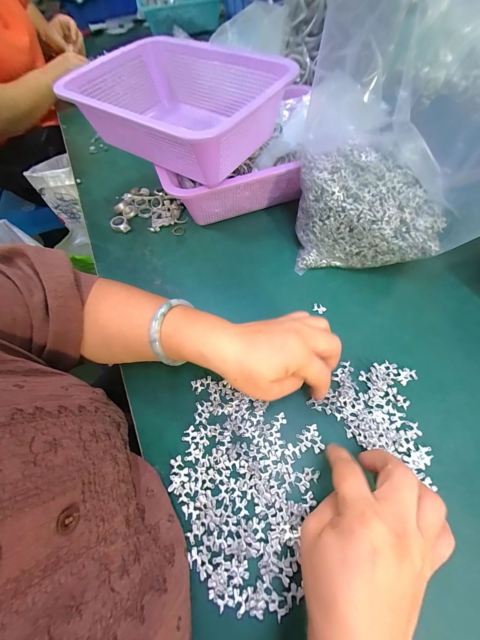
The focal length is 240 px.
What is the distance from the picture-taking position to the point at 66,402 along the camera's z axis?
186mm

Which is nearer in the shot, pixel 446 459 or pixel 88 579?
pixel 88 579

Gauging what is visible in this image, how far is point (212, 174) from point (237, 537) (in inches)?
14.87

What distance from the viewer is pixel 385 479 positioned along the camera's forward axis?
17.4 cm

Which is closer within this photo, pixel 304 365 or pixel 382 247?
pixel 304 365

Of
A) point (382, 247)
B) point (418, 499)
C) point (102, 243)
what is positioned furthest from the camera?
point (102, 243)

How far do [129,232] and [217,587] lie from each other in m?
0.435

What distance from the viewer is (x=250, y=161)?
403 millimetres

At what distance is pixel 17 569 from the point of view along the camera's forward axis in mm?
125

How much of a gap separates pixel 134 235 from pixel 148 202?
7.6 centimetres

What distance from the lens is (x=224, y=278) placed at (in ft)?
1.133

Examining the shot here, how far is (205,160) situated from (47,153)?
70.6cm

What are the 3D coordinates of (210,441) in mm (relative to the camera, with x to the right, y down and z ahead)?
(-30, 124, 242)

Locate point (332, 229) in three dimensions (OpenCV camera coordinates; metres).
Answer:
(0.112, -0.109, 0.287)

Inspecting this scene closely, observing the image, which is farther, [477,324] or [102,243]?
[102,243]

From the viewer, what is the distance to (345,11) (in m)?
0.350

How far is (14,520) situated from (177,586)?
0.119 metres

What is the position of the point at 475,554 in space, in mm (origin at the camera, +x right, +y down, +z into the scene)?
(190, 189, 192)

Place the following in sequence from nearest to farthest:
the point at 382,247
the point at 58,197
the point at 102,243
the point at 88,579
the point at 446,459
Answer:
the point at 88,579 < the point at 446,459 < the point at 382,247 < the point at 102,243 < the point at 58,197

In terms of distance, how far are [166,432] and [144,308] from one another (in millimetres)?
131

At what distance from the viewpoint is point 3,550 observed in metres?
0.124

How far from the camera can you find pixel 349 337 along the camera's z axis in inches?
11.32

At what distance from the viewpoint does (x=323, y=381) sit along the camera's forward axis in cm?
20.6
